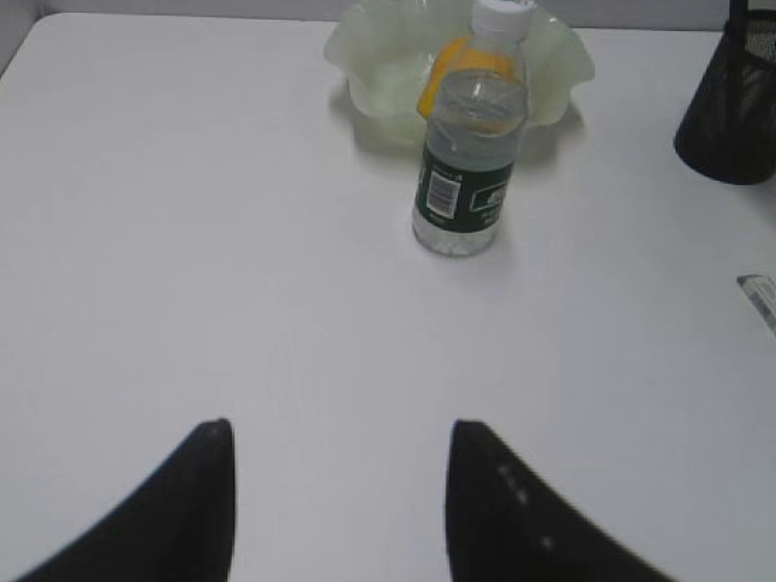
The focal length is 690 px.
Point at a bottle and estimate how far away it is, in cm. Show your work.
Position in the image: (475, 125)
Opposite edges: (433, 108), (521, 132)
Apparent size = sqrt((521 - 433)**2 + (132 - 108)**2) = 91 px
Real size ~ 5.4 cm
Distance = focal length * real size / apparent size = 690 * 5.4 / 91 = 40.9 cm
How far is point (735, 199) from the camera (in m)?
0.52
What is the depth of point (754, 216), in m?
0.51
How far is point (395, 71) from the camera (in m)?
0.62
